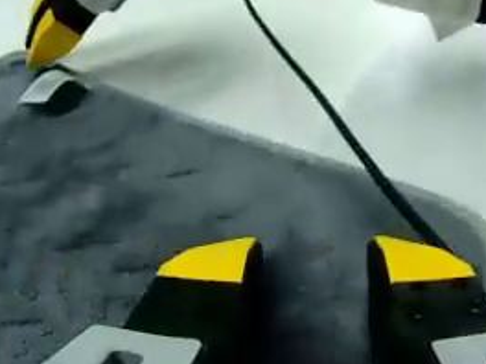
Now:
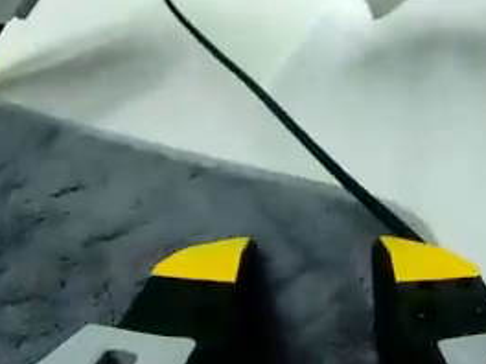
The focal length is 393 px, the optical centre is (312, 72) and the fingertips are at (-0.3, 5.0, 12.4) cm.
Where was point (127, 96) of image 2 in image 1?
[208, 91]
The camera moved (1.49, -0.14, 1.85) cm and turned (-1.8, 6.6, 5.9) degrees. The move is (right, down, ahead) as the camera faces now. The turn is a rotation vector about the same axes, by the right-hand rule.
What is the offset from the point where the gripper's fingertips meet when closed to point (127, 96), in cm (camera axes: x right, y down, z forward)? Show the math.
In image 1: (208, 91)
Lens distortion: too large to triangulate
Estimated depth ≈ 21.4 cm
Right of the camera ≈ -10.9 cm
Down from the camera ≈ 1.4 cm
Offset = (right, down, depth) − fingertips = (-10.9, 1.4, 21.4) − (-0.3, 5.0, 12.4) = (-10.6, -3.6, 9.0) cm
Between the fingers? no
